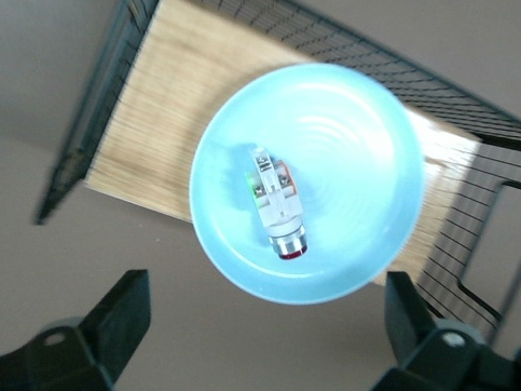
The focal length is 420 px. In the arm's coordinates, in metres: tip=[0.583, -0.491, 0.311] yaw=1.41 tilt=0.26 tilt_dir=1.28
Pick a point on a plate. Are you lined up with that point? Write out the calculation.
Plate: pixel (325, 119)
Going straight down, the gripper lands at: (226, 197)
Error right in the picture ≈ 0.077 m
Error up in the picture ≈ 0.056 m
Picture right, in the arm's axes = (cos(yaw), sin(yaw)) = (cos(1.41), sin(1.41)) = (0.160, 0.987)
Picture up, in the arm's axes = (-sin(yaw), cos(yaw)) = (-0.987, 0.160)
Move = error right × picture right + error up × picture up = 0.077 × (0.160, 0.987) + 0.056 × (-0.987, 0.160) = (-0.043, 0.085) m
Goal = tip + move = (0.583, -0.491) + (-0.043, 0.085) = (0.540, -0.406) m
Length of the move = √((-0.043)² + 0.085²) = 0.095 m
Lined up (within 0.02 m)? 0.095 ≥ 0.02, so no
